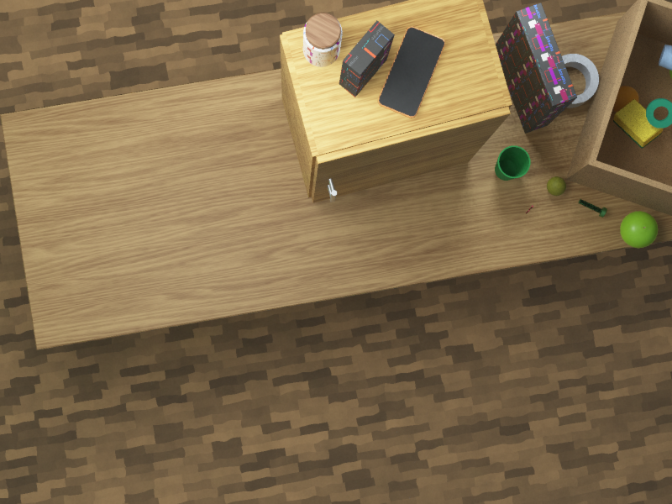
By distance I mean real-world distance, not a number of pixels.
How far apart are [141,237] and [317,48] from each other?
0.822 metres

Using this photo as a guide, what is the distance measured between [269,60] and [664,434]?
4.802ft

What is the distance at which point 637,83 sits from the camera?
2.900 m

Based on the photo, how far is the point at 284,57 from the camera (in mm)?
2353

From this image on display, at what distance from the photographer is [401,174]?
2.764 meters

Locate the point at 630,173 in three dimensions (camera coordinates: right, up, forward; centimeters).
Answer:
(60.5, 16.1, 266.1)

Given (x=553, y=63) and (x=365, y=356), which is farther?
(x=365, y=356)

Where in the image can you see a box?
(365, 59)

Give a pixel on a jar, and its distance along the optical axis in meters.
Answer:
[322, 39], 2.173 meters

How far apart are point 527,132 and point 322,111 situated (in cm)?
72.5

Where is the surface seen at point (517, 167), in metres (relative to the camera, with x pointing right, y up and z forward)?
(0.400, 0.187, 2.862)

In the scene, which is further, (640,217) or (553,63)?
(640,217)

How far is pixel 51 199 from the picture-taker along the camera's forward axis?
283.6 cm

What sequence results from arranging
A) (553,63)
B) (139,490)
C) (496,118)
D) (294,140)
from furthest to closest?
(139,490) > (294,140) > (553,63) > (496,118)

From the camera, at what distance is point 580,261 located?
11.472 feet

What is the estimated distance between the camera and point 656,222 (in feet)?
9.440

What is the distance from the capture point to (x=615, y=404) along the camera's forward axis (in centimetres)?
346.6

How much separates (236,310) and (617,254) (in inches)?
47.02

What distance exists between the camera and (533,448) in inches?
135.76
